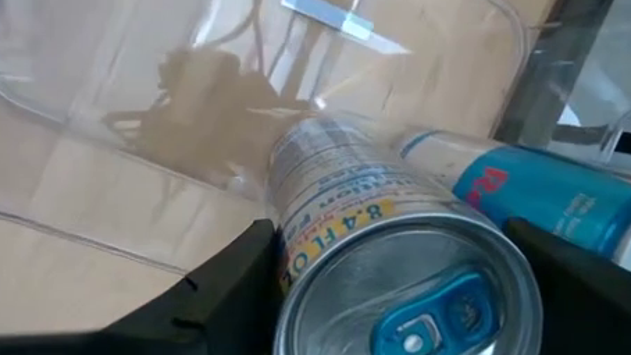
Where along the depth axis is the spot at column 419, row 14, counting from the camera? Depth: 22.2 cm.
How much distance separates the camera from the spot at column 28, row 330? The depth is 20.6 cm.
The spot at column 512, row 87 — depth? That's 24.1 cm.
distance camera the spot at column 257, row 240 Maybe 9.6 cm.
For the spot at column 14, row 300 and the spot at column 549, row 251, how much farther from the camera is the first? 11.7 cm farther.
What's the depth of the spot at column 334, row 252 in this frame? Estimated at 7.9 cm.
